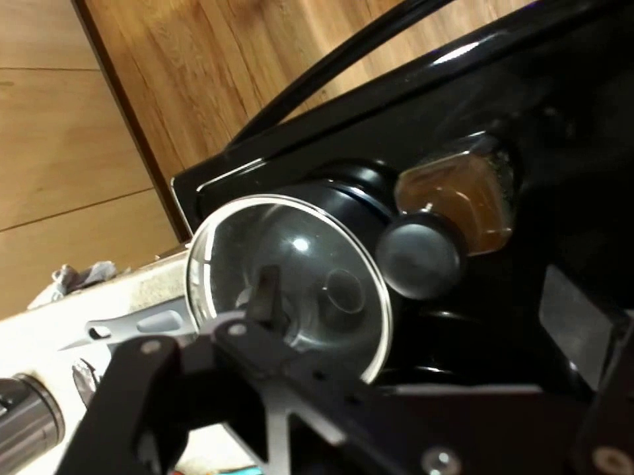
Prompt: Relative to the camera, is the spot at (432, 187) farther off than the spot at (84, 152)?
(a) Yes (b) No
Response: b

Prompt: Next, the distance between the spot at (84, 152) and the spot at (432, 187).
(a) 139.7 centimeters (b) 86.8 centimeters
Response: a

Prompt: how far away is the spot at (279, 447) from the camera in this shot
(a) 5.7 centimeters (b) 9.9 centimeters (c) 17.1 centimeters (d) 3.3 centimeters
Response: b

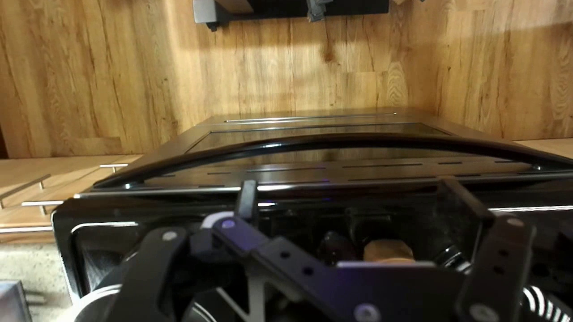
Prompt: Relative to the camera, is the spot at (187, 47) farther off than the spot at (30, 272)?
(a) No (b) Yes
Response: b

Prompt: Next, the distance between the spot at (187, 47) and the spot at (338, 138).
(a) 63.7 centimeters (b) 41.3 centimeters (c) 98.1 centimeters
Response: c

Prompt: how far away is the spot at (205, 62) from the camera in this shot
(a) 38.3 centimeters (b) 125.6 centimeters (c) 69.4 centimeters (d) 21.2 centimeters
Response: b

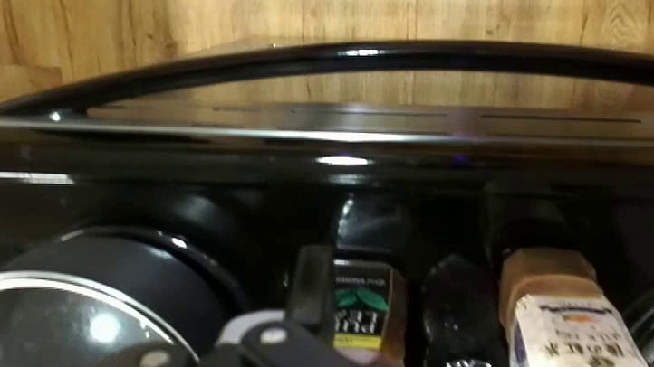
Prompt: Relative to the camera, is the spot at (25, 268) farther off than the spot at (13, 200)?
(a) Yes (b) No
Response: b

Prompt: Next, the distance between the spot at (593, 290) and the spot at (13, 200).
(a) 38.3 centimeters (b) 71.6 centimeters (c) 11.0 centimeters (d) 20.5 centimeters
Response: a

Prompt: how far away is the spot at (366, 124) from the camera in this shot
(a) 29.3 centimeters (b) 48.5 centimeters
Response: b

